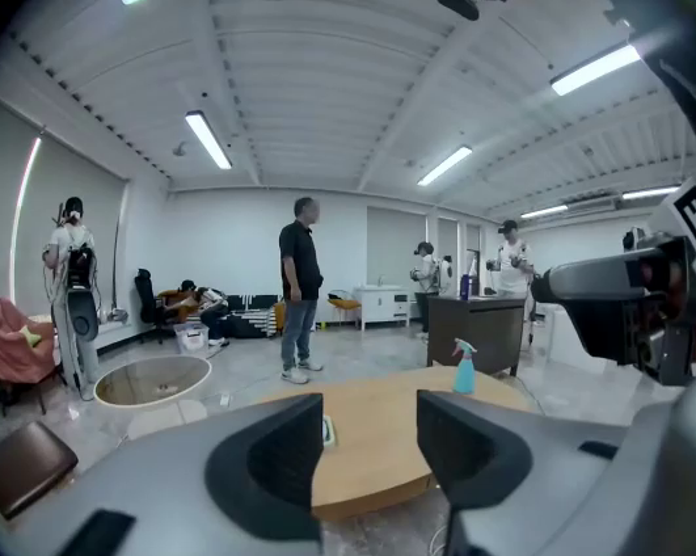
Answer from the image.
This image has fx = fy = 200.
Input: Point to a person, then give the depth in feet.
Output: x=298, y=287, 5 ft
Input: table visible? True or false?
Output: True
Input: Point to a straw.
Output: Not in this picture
